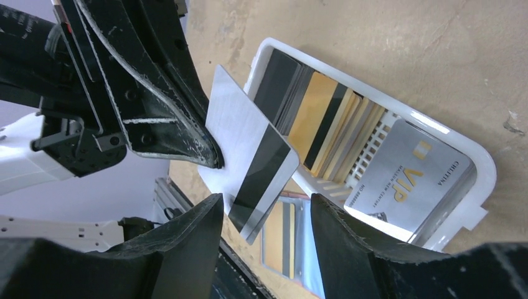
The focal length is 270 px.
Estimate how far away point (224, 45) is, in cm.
49.4
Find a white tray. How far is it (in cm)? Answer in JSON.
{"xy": [468, 213], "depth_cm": 15.0}
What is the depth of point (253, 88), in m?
0.342
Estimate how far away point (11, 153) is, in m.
0.249
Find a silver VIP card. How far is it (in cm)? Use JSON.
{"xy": [416, 168], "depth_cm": 18.0}
